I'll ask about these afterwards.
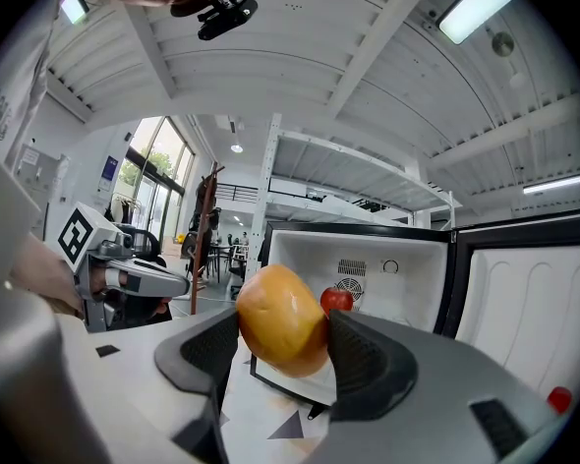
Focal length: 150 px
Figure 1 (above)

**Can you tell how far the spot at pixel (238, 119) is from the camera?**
379 cm

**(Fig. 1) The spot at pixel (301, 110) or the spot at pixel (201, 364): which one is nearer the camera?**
the spot at pixel (201, 364)

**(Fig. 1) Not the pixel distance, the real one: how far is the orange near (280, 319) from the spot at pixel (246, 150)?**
663 cm

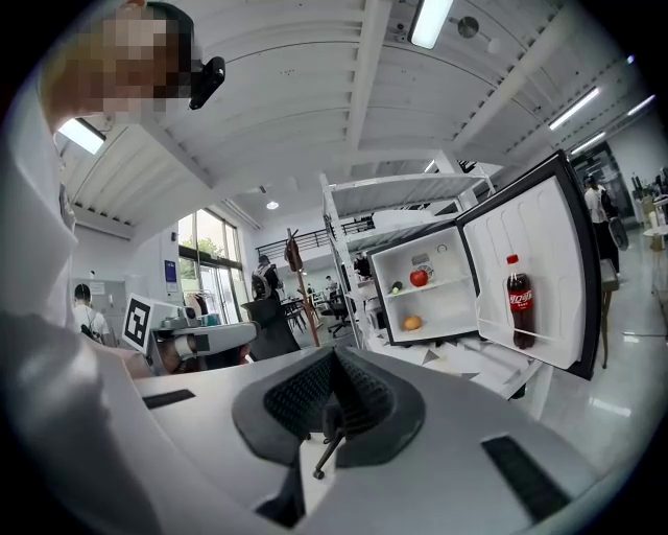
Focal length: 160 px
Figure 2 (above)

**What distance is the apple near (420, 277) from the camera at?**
63 cm

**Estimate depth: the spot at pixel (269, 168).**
170 cm

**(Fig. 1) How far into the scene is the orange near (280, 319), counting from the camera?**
8 cm

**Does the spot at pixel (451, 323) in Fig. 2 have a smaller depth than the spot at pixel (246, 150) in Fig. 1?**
yes

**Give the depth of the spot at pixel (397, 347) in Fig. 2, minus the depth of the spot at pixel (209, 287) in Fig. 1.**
-177 cm

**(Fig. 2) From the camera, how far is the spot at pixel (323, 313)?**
260 cm

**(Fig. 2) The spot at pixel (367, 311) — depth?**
126 cm

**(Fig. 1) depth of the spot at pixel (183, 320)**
6 cm

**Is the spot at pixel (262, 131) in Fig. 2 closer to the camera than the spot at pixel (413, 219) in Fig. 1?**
yes

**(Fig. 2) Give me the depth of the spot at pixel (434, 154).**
186 cm

